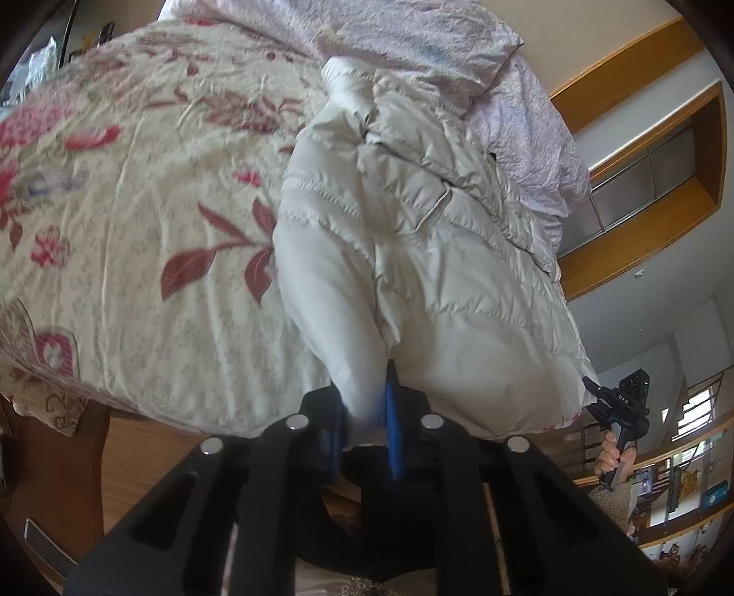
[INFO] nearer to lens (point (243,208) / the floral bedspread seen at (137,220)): floral bedspread seen at (137,220)
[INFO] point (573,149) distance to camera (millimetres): 553
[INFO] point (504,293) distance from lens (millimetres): 219
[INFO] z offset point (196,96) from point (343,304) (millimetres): 43
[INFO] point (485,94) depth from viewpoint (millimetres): 459
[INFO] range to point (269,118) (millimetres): 209
